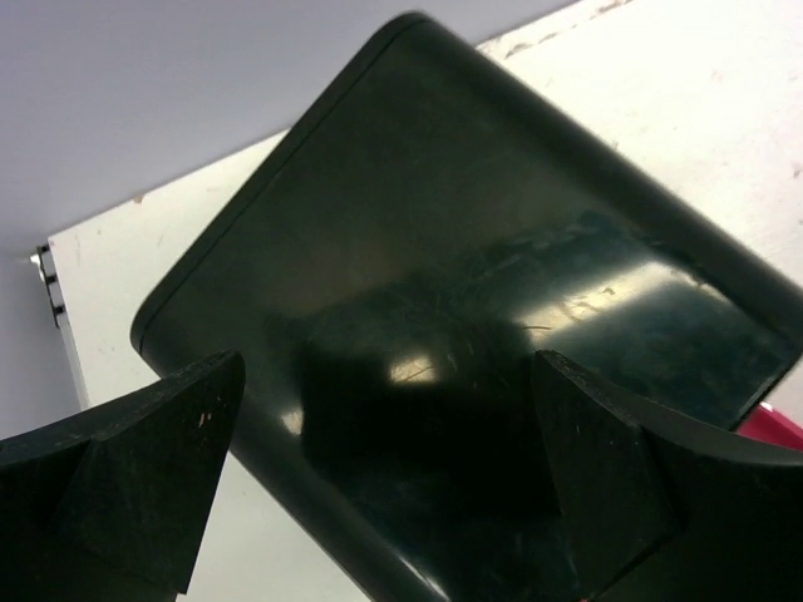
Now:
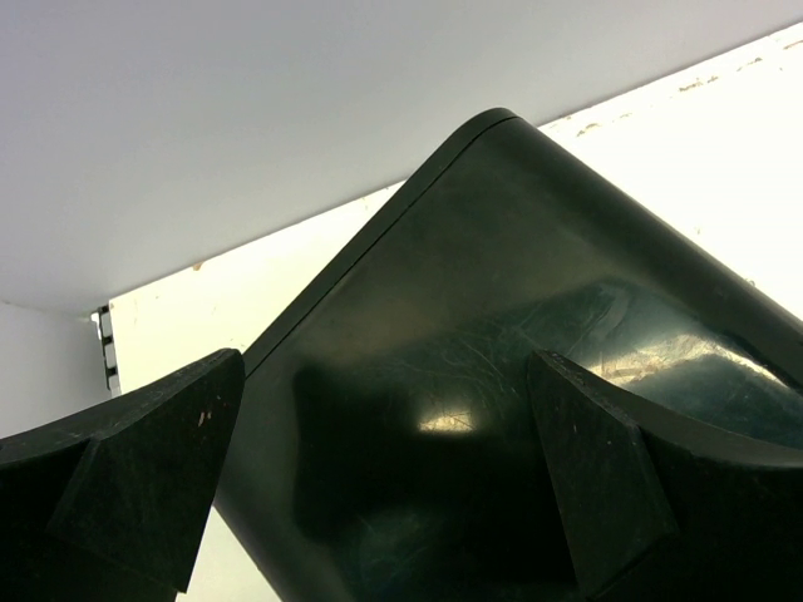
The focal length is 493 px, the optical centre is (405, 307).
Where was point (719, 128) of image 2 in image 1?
[635, 47]
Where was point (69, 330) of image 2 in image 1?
[9, 271]
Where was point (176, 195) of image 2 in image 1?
[109, 120]
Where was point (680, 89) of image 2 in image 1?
[600, 10]
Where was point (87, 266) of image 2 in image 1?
[20, 200]
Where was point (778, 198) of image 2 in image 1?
[685, 112]
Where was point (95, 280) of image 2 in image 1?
[31, 216]
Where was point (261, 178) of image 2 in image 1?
[196, 102]
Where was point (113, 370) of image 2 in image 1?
[61, 309]
